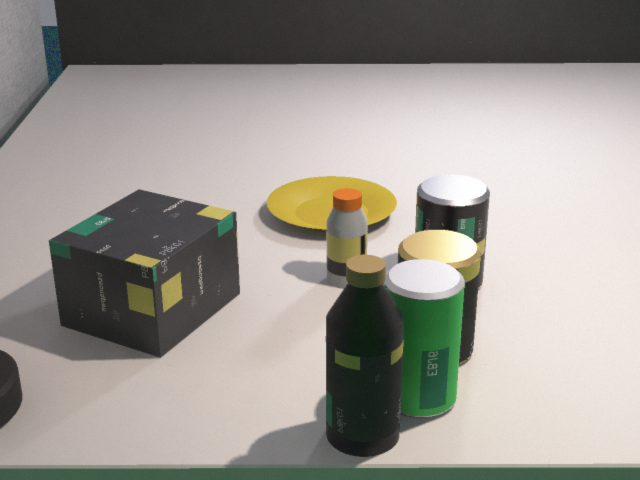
Q1. Check if the plate located at (316, 200) is closer to camera than the box located at (146, 270). Return a boolean.
A1. false

Q2. Check if pixel (423, 409) is closer to camera than pixel (573, 116). Return a boolean.
A2. true

Q3. Check if pixel (202, 176) is closer to camera than the bottle located at (364, 362). Return a boolean.
A3. false

Q4. Check if pixel (3, 129) is closer to camera than pixel (130, 261). Return a boolean.
A4. false

Q5. Check if pixel (137, 256) is closer to camera than pixel (94, 204). Return a boolean.
A5. true

Q6. Distance of the plate located at (316, 200) relative to pixel (202, 176)? Reply in plain English.
A6. Straight-line distance, pixel (202, 176) to the plate located at (316, 200): 7 in.

Q7. What's the length of the vector from pixel (130, 261) to the bottle located at (364, 362)? Reply in plain English.
A7. In the real scene, pixel (130, 261) and the bottle located at (364, 362) are separated by 10 in, point to point.

